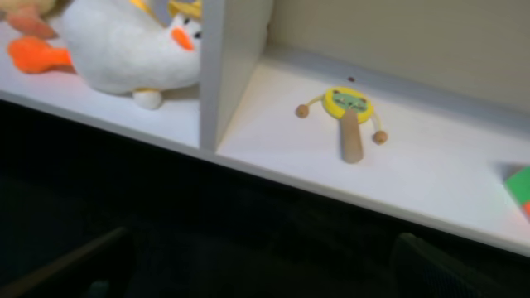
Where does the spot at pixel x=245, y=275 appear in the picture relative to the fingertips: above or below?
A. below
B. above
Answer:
A
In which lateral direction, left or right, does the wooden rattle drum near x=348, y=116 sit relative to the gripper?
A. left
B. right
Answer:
B
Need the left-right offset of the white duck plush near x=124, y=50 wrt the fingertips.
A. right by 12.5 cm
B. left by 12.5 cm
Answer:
B
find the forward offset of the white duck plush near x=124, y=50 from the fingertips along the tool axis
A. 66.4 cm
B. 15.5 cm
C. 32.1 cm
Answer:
B
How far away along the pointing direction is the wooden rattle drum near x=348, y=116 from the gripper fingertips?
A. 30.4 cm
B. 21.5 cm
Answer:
B
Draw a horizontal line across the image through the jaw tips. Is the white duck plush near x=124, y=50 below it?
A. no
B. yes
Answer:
A
